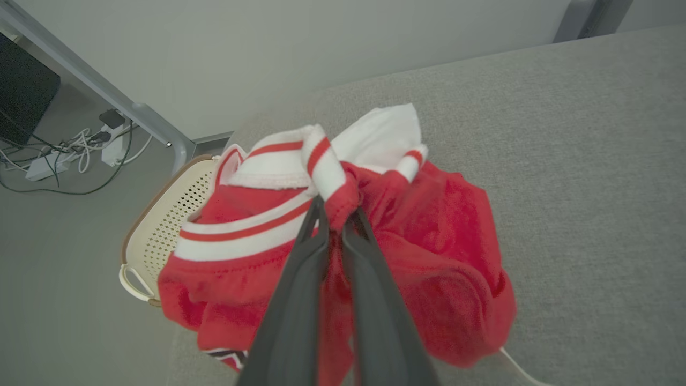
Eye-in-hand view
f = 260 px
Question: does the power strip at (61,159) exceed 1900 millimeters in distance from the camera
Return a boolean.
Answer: False

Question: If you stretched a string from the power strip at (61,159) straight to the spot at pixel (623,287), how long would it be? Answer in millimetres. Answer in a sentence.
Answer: The straight-line distance between the power strip at (61,159) and the spot at pixel (623,287) is 1632 millimeters.

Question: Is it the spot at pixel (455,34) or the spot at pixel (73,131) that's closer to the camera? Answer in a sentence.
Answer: Looking at the spot at pixel (455,34) and the spot at pixel (73,131), what sits nearer the lens is the spot at pixel (455,34).

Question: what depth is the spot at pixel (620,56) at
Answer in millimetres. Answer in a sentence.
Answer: The distance between the camera and the spot at pixel (620,56) comes out to 215 millimeters.

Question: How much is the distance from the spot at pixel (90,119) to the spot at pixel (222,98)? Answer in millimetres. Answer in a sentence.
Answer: Measured in 3D, the distance from the spot at pixel (90,119) to the spot at pixel (222,98) is 928 millimeters.

